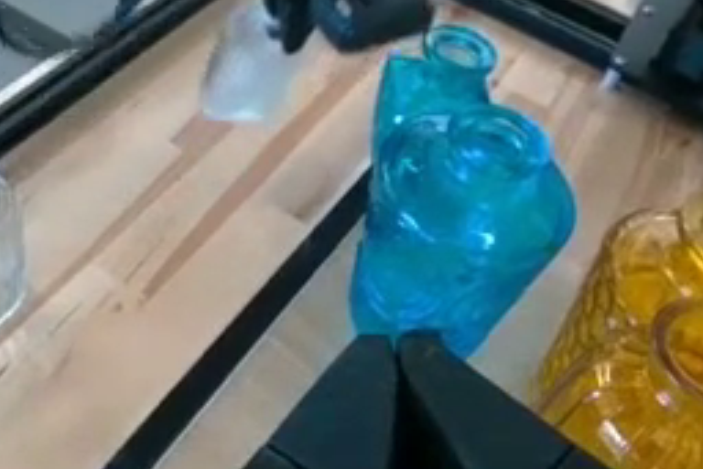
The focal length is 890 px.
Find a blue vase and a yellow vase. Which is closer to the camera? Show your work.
Blue vase: at (468, 229), depth ≈ 28.6 cm
Yellow vase: at (663, 404), depth ≈ 22.6 cm
Comparison: 22.6 < 28.6
Answer: yellow vase
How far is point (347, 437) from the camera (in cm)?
7.5
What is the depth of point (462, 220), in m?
0.286
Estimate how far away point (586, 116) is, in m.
0.730
